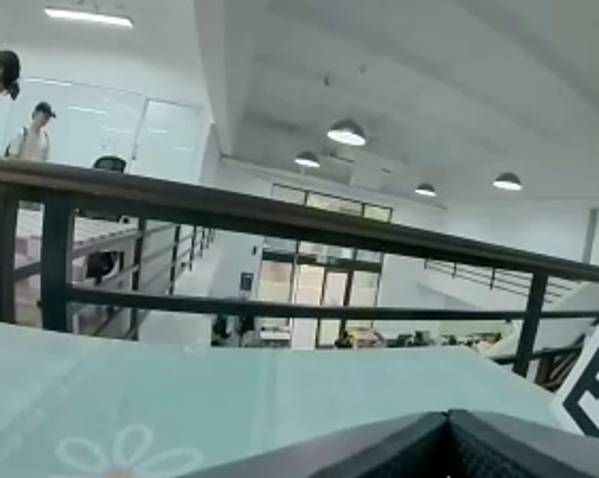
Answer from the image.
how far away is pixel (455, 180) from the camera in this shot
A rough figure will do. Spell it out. nineteen feet
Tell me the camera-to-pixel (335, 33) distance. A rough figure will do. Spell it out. twelve feet
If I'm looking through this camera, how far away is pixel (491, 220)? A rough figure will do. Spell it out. eighteen feet
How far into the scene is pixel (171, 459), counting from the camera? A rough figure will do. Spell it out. one foot
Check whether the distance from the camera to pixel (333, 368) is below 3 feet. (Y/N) Y
